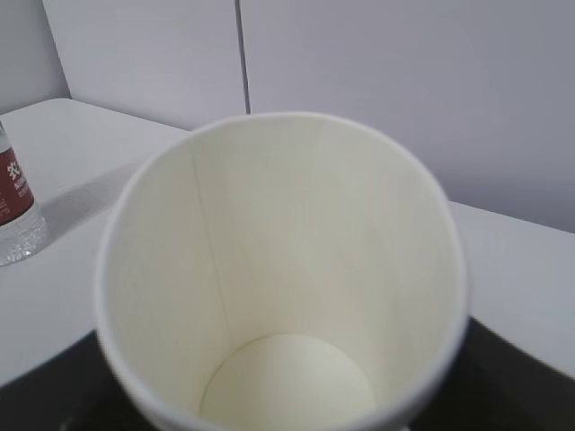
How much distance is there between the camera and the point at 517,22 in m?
0.333

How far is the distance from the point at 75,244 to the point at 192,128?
0.265 m

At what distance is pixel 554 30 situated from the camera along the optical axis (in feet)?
1.056

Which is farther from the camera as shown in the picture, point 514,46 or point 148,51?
point 148,51

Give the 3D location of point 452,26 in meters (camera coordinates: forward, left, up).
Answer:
(0.360, -0.132, 0.140)

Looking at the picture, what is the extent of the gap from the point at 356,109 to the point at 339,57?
0.054 meters

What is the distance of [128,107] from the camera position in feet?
2.222

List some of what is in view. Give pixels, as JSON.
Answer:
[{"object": "cup", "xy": [287, 270]}]

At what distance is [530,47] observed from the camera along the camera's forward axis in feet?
1.101

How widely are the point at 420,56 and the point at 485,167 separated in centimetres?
11.5

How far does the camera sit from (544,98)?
34.7 centimetres

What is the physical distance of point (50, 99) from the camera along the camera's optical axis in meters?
0.768

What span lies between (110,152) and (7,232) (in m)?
0.228

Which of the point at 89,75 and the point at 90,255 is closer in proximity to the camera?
the point at 90,255

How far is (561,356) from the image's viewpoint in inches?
9.94

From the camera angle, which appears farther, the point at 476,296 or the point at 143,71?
the point at 143,71

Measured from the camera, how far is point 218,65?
52.0 centimetres

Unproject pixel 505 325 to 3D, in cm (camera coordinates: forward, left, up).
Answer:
(27.4, -13.3, -7.8)
